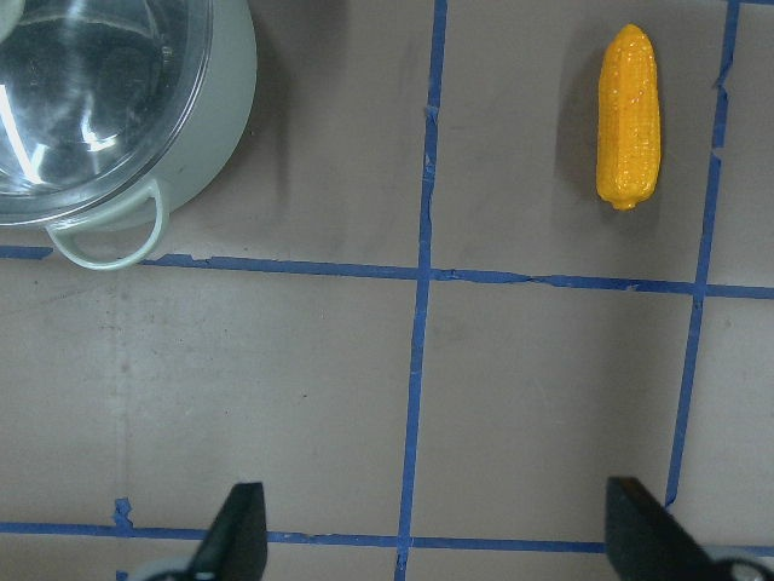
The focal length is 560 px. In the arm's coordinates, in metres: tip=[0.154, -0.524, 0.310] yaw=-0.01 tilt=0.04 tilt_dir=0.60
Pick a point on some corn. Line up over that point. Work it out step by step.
Corn: at (629, 115)
Going straight down, the gripper lands at: (393, 335)
Error right in the picture ~ 0.175 m
Error up in the picture ~ 0.166 m
Picture right, in the arm's axes = (cos(yaw), sin(yaw)) = (cos(-0.01), sin(-0.01)) = (1.000, -0.010)
Picture up, in the arm's axes = (-sin(yaw), cos(yaw)) = (0.010, 1.000)
Move = error right * picture right + error up * picture up = 0.175 * (1.000, -0.010) + 0.166 * (0.010, 1.000) = (0.177, 0.164) m
New position = tip + move = (0.154, -0.524) + (0.177, 0.164) = (0.331, -0.360) m
Length of the move = sqrt(0.177**2 + 0.164**2) = 0.241 m
Lined up before the move (within 0.02 m)? 0.241 >= 0.02, so no
